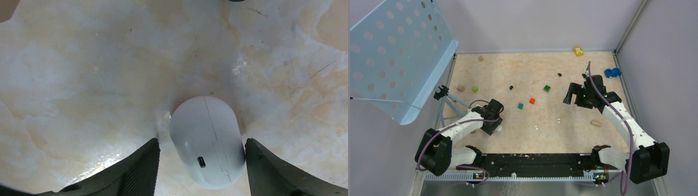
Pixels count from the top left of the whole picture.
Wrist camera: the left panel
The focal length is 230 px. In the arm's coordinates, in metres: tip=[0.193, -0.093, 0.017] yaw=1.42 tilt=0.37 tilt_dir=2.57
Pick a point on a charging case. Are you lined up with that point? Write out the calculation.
Charging case: pixel (207, 141)
Spot straight below the gripper: (202, 144)
Gap right in the image ~ 0.001 m
Gap up in the image ~ 0.015 m
Image right, in the arm's axes = (cos(yaw), sin(yaw)) = (cos(1.42), sin(1.42)) = (0.150, 0.989)
Image up, in the arm's axes = (-sin(yaw), cos(yaw)) = (-0.989, 0.150)
Move = gap right * image right + gap up * image up = 0.001 * (0.150, 0.989) + 0.015 * (-0.989, 0.150) = (-0.015, 0.003) m
Goal = tip + move = (0.193, -0.093) + (-0.015, 0.003) = (0.178, -0.090) m
Distance to move = sqrt((-0.015)**2 + 0.003**2) = 0.015 m
Lined up (within 0.02 m)? 0.015 < 0.02, so yes
